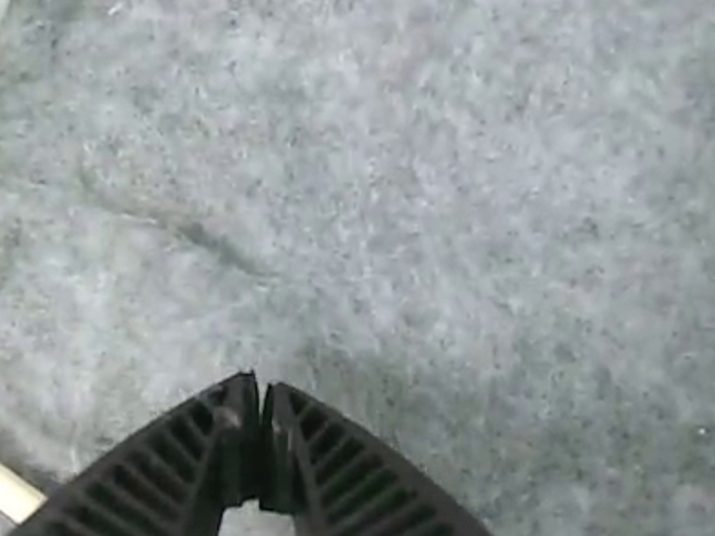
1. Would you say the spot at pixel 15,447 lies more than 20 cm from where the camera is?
no
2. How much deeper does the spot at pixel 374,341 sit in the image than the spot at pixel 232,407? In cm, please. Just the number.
2.3
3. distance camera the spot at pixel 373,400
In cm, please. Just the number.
14.1
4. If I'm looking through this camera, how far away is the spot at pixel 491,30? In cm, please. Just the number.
15.5
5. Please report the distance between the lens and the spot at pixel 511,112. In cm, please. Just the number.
15.2
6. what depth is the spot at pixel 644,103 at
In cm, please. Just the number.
15.3
